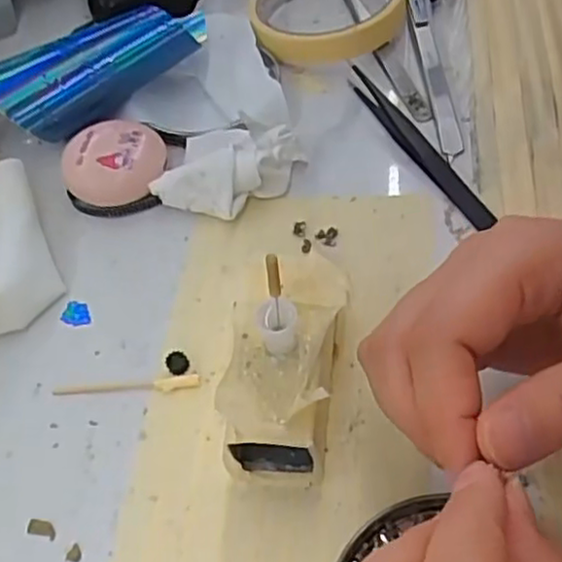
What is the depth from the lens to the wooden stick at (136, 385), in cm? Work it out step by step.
Edges: (54, 395), (201, 380)
True size across the line of sight ≈ 5.9 cm
Apparent size = sqrt((201 - 54)^2 + (395 - 380)^2) = 148 px
Focal length ≈ 690 px
Depth = focal length * true size / apparent size = 690 * 5.9 / 148 = 27.5 cm
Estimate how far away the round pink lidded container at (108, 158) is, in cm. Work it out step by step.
Edges: (61, 162), (167, 162)
True size across the line of sight ≈ 5.1 cm
Apparent size = 167 - 61 = 106 px
Depth = focal length * true size / apparent size = 690 * 5.1 / 106 = 33.2 cm
